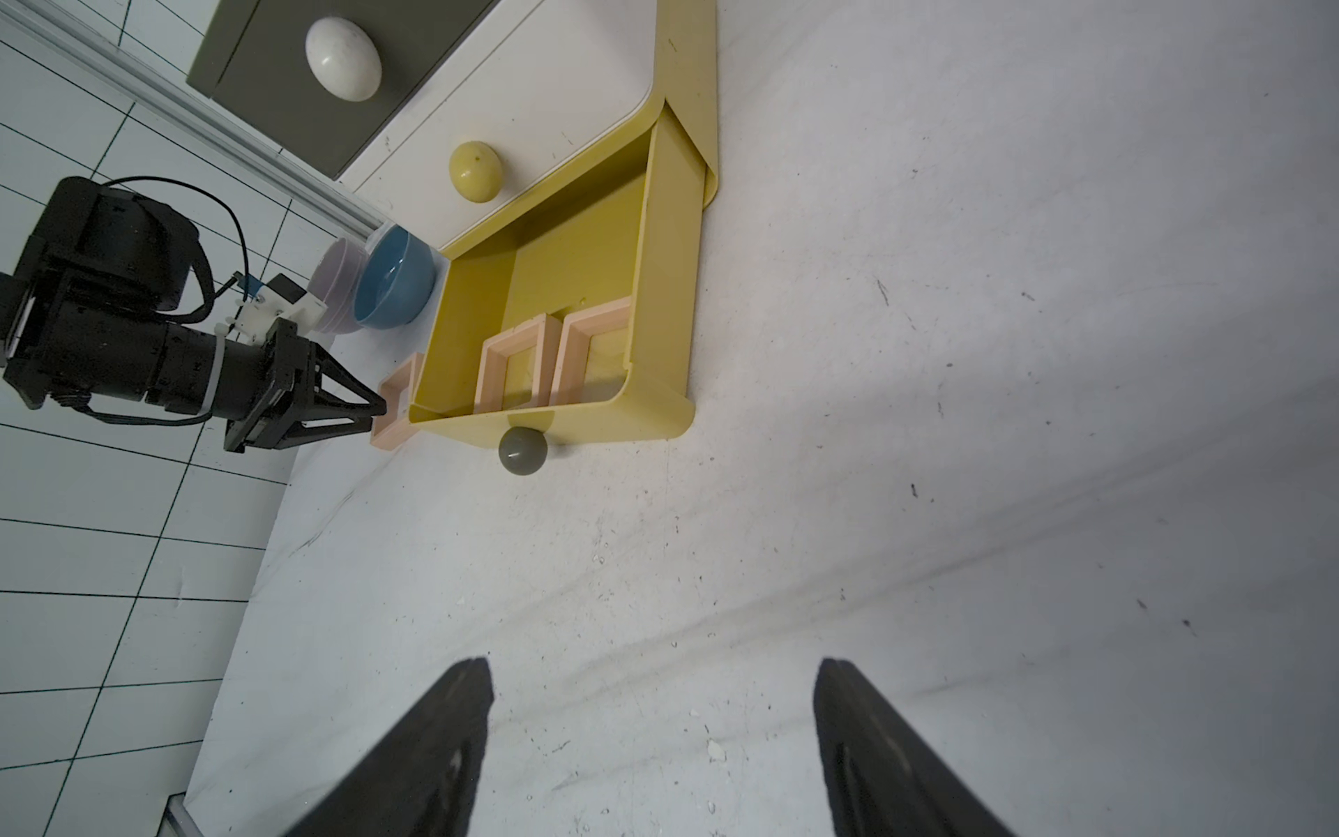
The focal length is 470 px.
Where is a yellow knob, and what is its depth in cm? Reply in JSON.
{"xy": [476, 167], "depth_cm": 25.3}
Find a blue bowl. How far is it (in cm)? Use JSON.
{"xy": [397, 280], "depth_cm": 47.9}
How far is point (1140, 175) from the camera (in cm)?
17.1
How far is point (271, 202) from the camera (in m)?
0.654
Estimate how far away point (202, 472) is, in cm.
56.4
